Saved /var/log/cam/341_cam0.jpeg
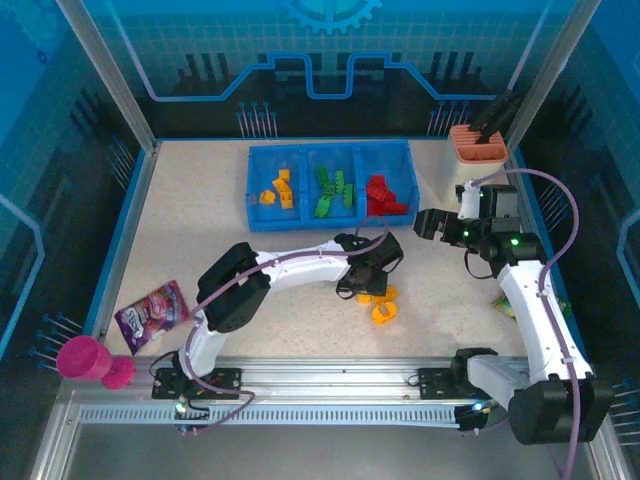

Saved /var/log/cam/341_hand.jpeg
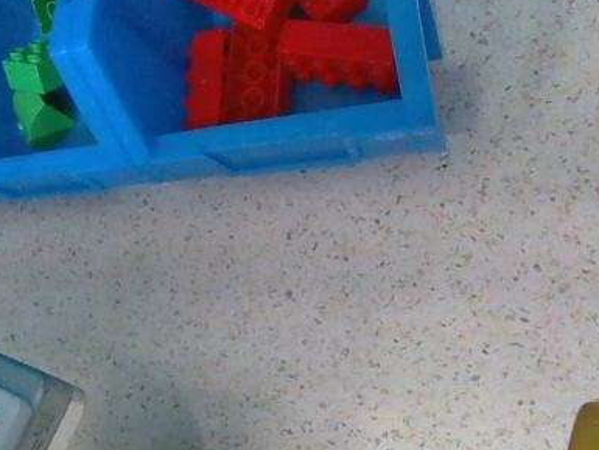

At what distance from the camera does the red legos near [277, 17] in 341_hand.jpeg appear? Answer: 320 millimeters
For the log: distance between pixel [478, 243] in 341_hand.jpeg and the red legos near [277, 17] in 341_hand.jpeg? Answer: 154 millimeters
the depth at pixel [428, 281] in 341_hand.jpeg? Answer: 299 millimeters
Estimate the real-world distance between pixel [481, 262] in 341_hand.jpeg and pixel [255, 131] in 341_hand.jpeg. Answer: 122 millimeters
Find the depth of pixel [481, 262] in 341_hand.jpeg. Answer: 293 millimeters
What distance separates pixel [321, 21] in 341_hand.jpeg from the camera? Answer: 331 millimeters
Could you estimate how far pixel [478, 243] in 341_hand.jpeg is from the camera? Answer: 295 millimeters
